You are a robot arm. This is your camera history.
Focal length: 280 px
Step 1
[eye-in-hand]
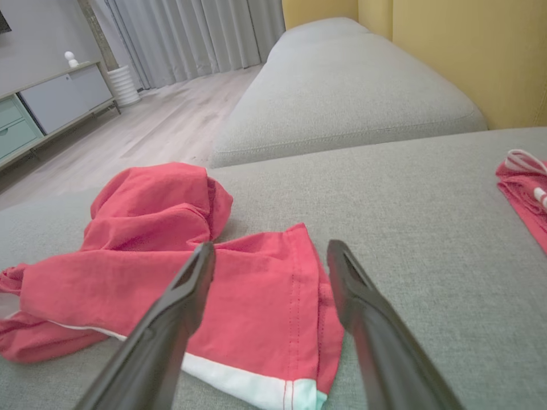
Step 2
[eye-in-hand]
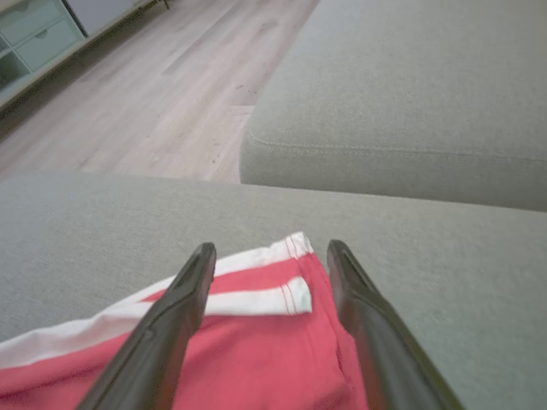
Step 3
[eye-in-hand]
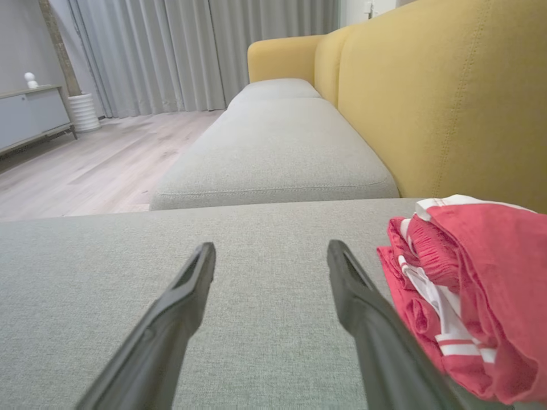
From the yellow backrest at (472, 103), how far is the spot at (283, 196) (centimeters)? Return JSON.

{"result_cm": 35.8}

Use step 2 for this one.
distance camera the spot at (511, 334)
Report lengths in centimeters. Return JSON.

{"result_cm": 16.0}

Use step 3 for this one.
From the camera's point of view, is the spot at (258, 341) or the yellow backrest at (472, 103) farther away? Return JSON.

{"result": "yellow backrest at (472, 103)"}

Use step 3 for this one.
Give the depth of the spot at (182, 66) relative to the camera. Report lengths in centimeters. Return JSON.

{"result_cm": 342.3}

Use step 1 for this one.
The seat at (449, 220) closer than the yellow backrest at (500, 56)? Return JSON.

{"result": true}

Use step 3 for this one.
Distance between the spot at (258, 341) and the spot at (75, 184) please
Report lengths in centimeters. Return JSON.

{"result_cm": 186.5}

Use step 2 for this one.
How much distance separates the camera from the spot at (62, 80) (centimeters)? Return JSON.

{"result_cm": 197.0}

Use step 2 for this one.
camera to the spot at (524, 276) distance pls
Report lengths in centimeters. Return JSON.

{"result_cm": 18.5}

